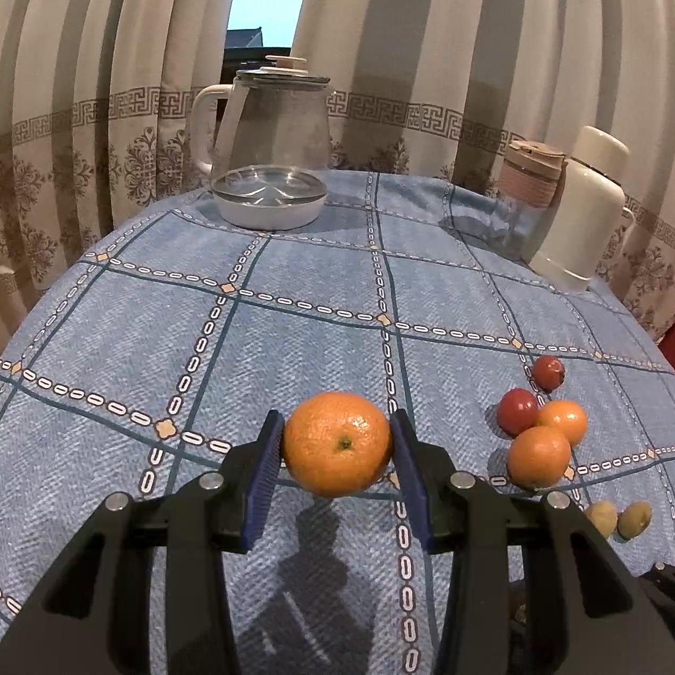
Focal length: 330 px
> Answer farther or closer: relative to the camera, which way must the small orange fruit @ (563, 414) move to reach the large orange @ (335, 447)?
Closer
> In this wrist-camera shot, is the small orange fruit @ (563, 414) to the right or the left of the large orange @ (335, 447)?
Right
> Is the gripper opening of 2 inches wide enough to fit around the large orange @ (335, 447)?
Yes
